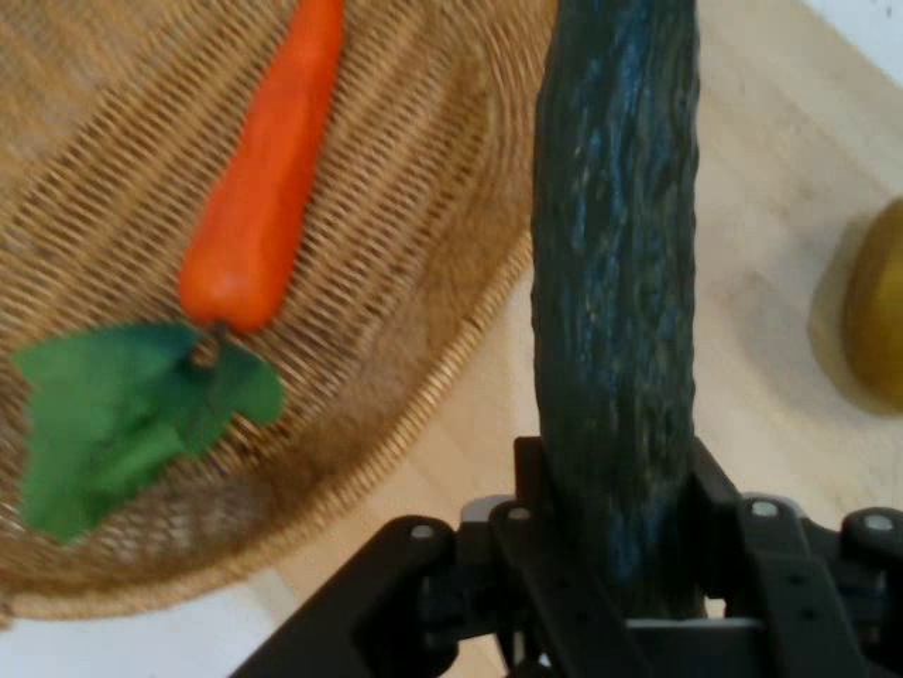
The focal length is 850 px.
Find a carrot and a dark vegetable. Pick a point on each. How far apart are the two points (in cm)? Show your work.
Carrot: at (240, 257), depth ≈ 34.1 cm
Dark vegetable: at (615, 112), depth ≈ 13.9 cm
Difference in the image plane ≈ 11.1 cm
Depth difference = 34.1 - 13.9 = 20.2 cm
Straight-line distance = √(difference in the image plane² + depth difference²) = √(11.1² + 20.2²) = 23.0 cm
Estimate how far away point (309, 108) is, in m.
0.373
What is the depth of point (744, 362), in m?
0.364
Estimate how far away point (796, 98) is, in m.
0.404
